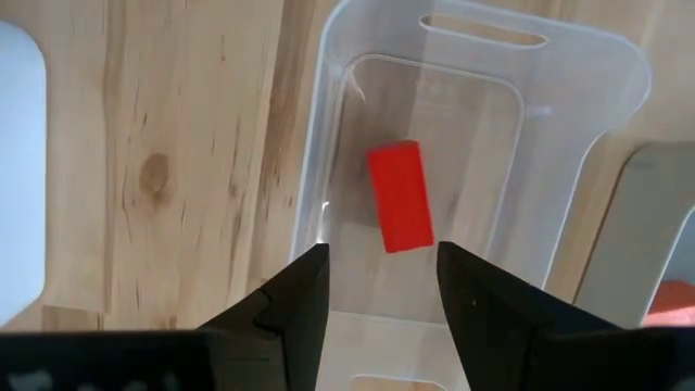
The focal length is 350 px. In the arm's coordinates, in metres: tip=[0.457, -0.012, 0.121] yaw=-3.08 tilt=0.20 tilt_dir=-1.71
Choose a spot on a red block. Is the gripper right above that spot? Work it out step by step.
Red block: at (394, 161)
Spot straight below the gripper: (363, 193)
Gap right in the picture ≈ 0.014 m
Gap up in the picture ≈ 0.023 m
Picture right, in the arm's axes = (cos(yaw), sin(yaw)) = (cos(-3.08), sin(-3.08)) = (-0.998, -0.062)
Picture up, in the arm's axes = (-sin(yaw), cos(yaw)) = (0.062, -0.998)
Move = gap right × picture right + gap up × picture up = 0.014 × (-0.998, -0.062) + 0.023 × (0.062, -0.998) = (-0.013, -0.024) m
Goal = tip + move = (0.457, -0.012) + (-0.013, -0.024) = (0.444, -0.036) m
Distance to move = √((-0.013)² + (-0.024)²) = 0.027 m
Lined up (within 0.02 m)? 0.027 ≥ 0.02, so no
